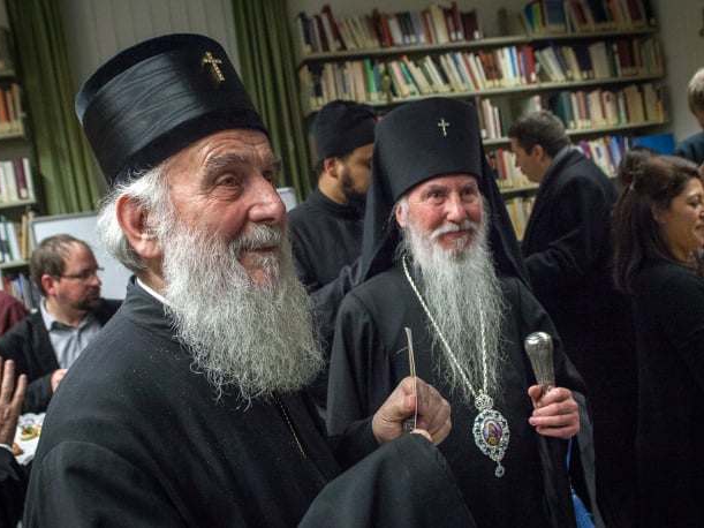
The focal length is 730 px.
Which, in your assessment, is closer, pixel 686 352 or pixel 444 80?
pixel 686 352

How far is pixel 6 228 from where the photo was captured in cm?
571

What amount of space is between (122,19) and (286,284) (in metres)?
5.53

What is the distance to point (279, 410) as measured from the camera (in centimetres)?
128

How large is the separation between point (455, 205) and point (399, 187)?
0.19m

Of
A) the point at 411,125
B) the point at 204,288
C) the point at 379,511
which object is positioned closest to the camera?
the point at 379,511

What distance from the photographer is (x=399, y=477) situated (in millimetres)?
1056

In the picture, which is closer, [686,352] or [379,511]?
[379,511]

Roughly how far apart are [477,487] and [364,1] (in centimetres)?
561

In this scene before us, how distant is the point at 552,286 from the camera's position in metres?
3.48

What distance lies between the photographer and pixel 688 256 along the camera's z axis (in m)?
2.83

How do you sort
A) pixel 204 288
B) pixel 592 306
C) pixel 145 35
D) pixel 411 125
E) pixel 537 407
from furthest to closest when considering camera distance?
pixel 145 35, pixel 592 306, pixel 411 125, pixel 537 407, pixel 204 288

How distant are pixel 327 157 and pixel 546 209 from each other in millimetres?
1175

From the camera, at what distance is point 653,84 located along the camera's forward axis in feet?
23.1

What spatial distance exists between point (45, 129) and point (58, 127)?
3.8 inches

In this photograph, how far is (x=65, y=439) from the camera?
3.16ft

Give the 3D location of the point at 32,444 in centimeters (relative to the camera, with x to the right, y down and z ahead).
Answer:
(-120, 68, 276)

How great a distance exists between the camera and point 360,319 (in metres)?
2.07

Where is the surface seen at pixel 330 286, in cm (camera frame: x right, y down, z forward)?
(-8, 8, 271)

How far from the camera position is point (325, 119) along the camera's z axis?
3.23 m

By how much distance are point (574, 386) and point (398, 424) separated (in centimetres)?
90

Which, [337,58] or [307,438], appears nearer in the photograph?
[307,438]

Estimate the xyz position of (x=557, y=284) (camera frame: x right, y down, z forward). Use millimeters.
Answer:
(969, 95, 3458)
